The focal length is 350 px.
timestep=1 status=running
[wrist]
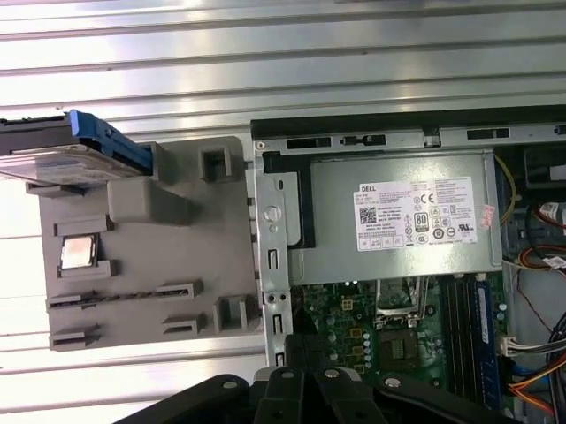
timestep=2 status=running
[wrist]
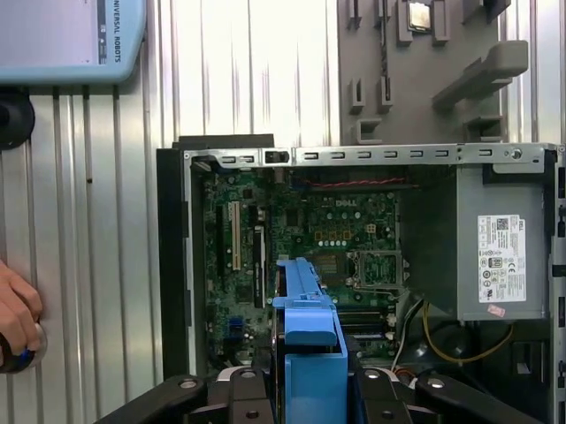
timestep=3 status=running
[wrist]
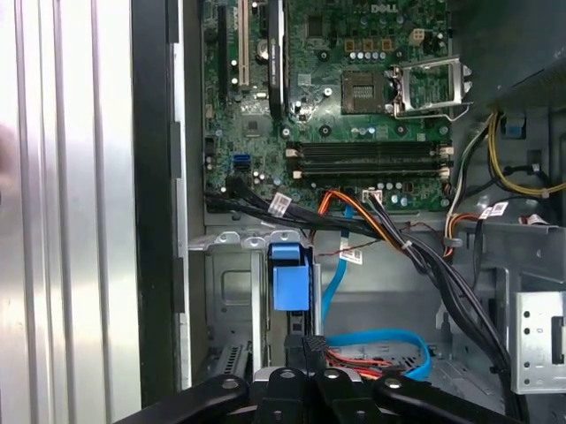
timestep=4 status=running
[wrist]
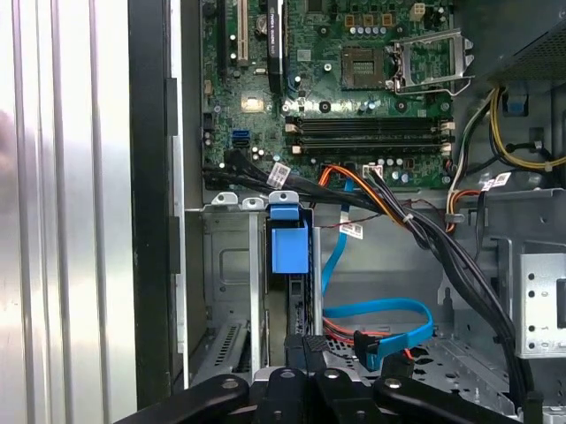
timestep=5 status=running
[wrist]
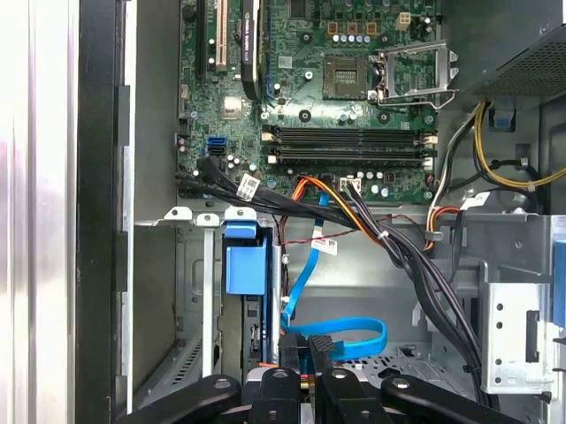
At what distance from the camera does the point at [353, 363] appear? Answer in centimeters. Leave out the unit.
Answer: 32.3
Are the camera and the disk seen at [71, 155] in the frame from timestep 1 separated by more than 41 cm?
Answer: No
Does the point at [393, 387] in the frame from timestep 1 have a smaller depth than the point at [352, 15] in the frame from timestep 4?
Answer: Yes
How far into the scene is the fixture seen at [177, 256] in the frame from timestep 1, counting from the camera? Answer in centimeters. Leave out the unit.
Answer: 36.7
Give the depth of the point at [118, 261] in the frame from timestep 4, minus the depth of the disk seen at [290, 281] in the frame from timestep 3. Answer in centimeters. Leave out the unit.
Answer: 15.4
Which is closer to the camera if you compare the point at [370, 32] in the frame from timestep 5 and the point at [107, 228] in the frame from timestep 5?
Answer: point at [107, 228] in the frame from timestep 5
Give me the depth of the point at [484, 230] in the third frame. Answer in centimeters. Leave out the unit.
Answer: 29.3
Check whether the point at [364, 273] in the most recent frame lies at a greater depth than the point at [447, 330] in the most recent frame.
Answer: Yes
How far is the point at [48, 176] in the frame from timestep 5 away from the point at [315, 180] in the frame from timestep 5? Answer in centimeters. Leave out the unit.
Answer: 27.1
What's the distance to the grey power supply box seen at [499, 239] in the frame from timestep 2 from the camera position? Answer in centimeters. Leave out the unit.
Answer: 30.8
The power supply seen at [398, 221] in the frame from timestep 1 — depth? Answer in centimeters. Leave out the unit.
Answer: 22.2
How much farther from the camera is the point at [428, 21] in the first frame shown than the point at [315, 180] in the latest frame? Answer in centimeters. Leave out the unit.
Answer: 9.3
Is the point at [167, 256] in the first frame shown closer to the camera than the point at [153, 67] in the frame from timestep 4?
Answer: No
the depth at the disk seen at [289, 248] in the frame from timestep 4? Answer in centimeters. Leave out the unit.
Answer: 20.4
